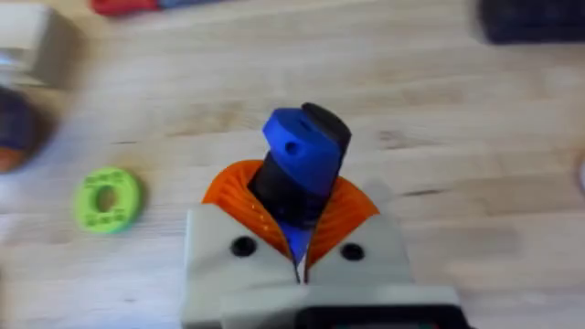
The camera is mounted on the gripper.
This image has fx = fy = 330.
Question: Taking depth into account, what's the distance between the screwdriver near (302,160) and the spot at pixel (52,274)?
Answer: About 44.7cm.

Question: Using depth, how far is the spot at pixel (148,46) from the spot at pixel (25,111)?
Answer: About 19.0cm, straight-line.

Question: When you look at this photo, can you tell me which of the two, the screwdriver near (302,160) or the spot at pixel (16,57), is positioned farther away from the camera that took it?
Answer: That would be the spot at pixel (16,57).

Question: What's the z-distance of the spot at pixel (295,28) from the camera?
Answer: The depth is 49.8cm.

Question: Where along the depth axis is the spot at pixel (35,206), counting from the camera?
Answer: Around 46.7cm.

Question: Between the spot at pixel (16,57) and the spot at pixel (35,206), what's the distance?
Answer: Roughly 21.7cm.

